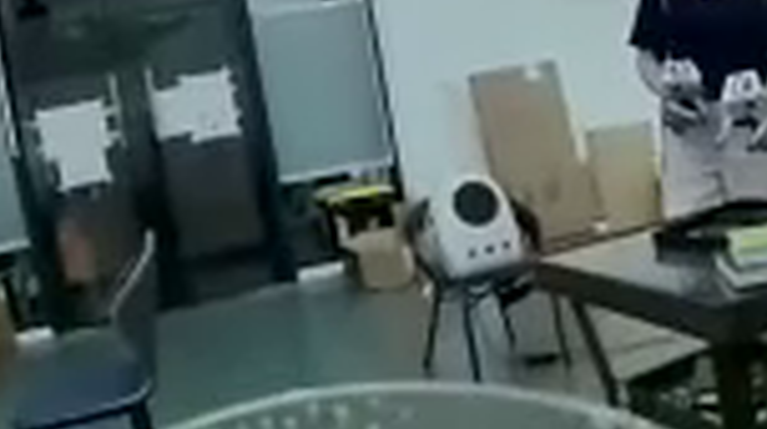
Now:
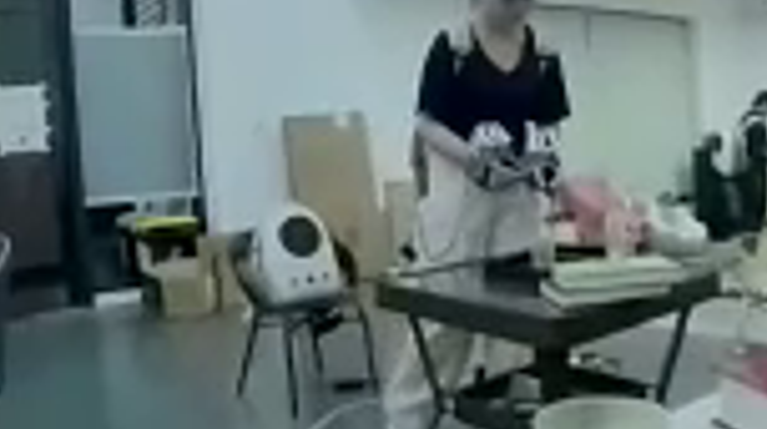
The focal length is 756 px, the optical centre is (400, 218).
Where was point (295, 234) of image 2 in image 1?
[469, 202]
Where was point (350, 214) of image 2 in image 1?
[548, 170]
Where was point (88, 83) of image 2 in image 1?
[272, 62]
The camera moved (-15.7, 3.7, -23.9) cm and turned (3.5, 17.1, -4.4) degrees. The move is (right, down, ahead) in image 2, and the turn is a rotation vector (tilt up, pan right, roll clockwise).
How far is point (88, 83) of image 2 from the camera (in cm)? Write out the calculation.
Match in image 1: (272, 62)
Lens distortion: too large to triangulate
Depth by eye: about 513.1 cm
